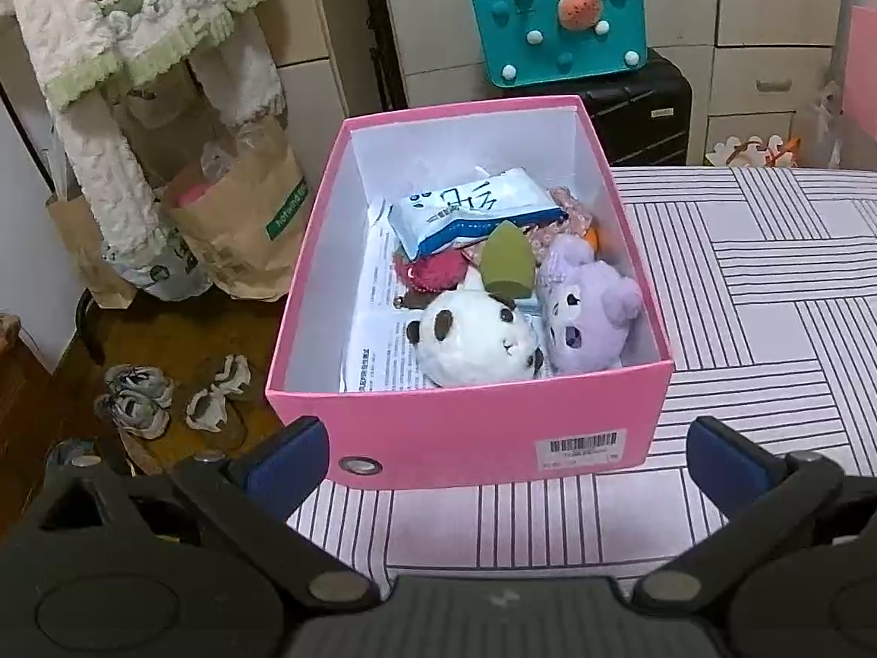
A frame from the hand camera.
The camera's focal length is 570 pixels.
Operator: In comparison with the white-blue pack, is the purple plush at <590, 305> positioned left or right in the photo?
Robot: Right
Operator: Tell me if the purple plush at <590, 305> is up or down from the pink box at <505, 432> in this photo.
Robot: Up
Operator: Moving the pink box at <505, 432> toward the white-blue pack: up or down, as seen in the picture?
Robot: Up
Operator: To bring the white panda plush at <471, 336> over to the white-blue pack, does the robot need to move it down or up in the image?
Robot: Up
